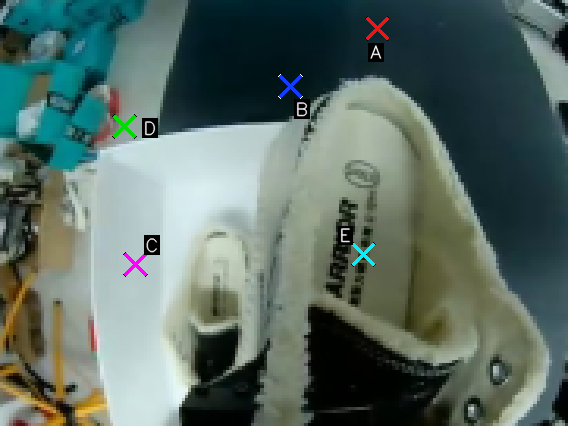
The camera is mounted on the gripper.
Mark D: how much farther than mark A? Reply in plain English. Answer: Mark D is farther by 831 mm.
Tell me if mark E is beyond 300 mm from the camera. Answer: No.
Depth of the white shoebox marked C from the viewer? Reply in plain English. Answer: About 300 mm from the camera.
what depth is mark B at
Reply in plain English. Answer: Looks like 380 mm.
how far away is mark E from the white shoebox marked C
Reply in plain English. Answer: Close to 269 mm.
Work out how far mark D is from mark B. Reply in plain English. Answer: roughly 1175 mm
